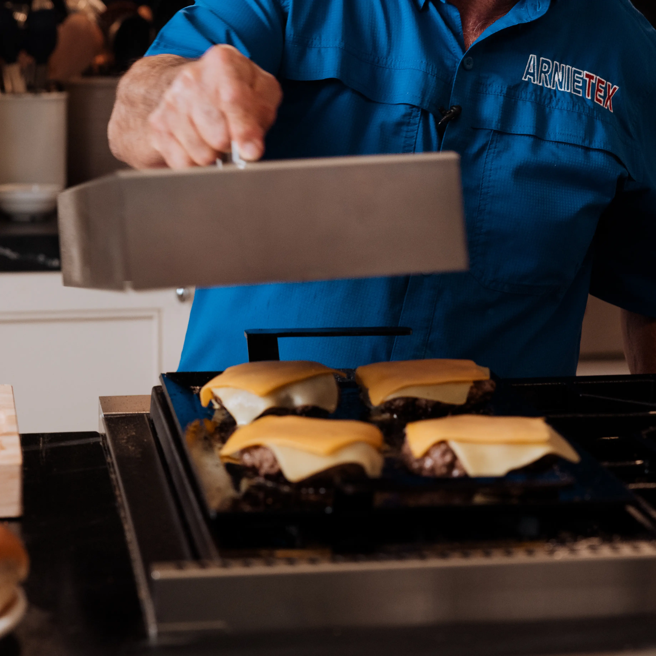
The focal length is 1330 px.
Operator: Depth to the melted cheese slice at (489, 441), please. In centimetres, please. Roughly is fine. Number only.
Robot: 82
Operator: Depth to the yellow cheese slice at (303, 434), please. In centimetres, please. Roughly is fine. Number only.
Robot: 81
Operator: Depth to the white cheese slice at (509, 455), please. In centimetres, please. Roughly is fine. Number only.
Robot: 82
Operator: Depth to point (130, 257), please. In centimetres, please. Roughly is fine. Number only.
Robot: 75
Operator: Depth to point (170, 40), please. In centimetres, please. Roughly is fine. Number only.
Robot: 115
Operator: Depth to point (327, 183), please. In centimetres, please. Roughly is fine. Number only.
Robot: 76
